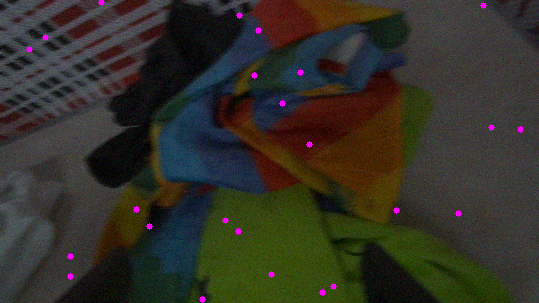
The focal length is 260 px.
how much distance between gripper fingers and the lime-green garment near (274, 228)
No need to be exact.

~15 cm

